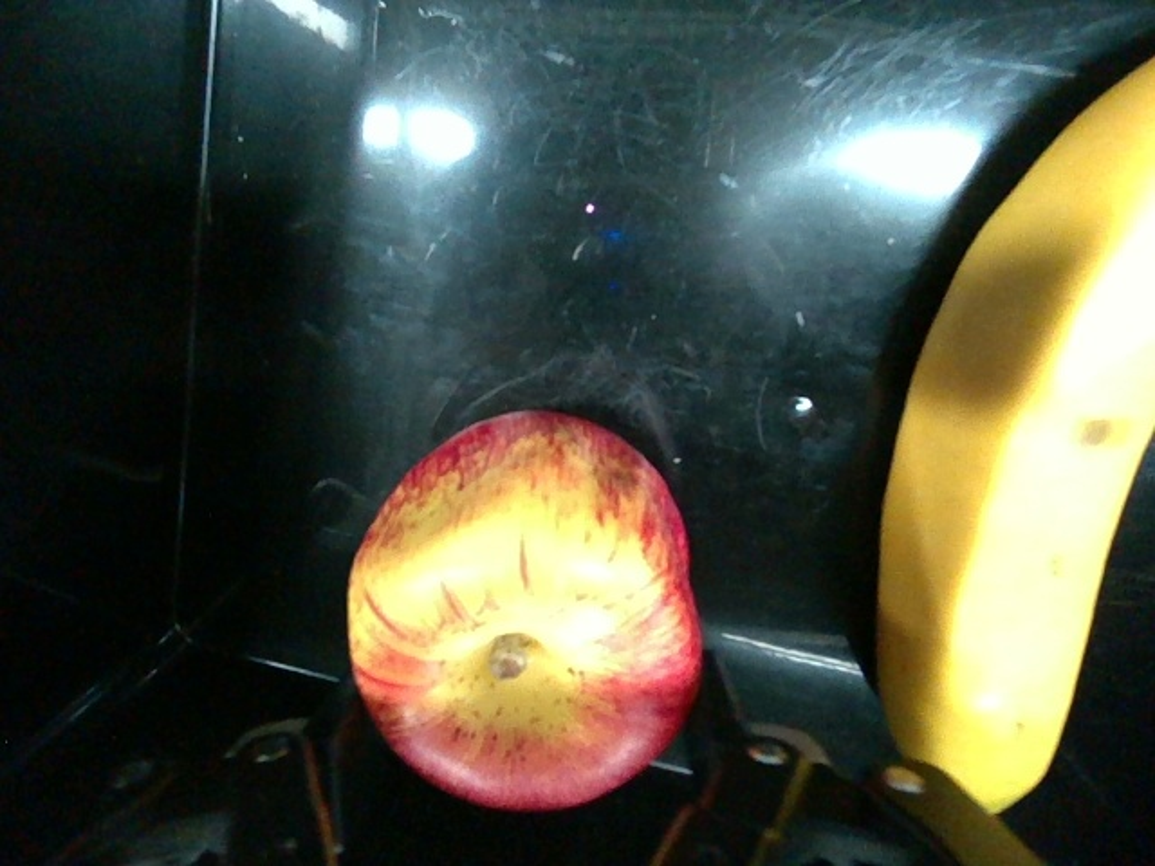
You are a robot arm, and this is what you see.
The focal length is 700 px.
The arm must reach the banana @ (1029, 415), starting from the apple @ (527, 632); which direction across the image is that, right or left?
Right

Rotate this image 180 degrees: would the apple @ (527, 632) then appear lower than the banana @ (1029, 415)?
No

If a push sent the apple @ (527, 632) sliding toward the banana @ (1029, 415), which direction would it head from the camera's viewpoint, right or left?
Right

